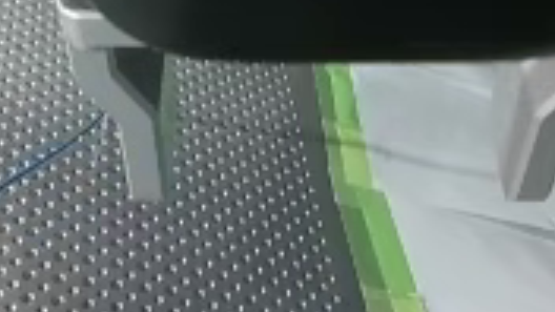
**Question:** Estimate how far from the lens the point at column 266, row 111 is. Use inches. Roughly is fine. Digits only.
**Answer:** 35

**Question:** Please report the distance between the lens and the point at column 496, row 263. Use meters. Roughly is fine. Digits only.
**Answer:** 0.84

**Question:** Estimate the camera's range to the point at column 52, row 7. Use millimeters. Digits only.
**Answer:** 898

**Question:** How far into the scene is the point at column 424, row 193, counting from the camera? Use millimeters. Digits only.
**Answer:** 877

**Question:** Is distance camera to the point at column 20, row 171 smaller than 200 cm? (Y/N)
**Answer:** Y

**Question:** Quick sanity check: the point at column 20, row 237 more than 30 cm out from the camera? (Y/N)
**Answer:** Y

